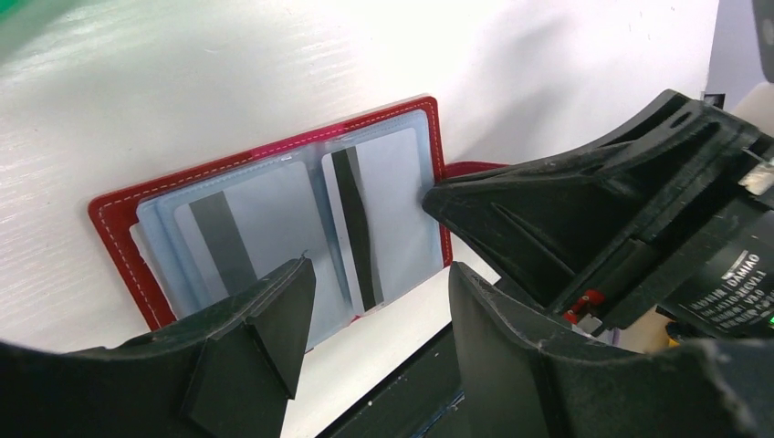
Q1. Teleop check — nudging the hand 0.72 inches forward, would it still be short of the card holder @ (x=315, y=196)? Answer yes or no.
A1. Yes

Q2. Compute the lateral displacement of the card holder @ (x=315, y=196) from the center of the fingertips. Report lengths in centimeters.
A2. Left by 3 centimeters

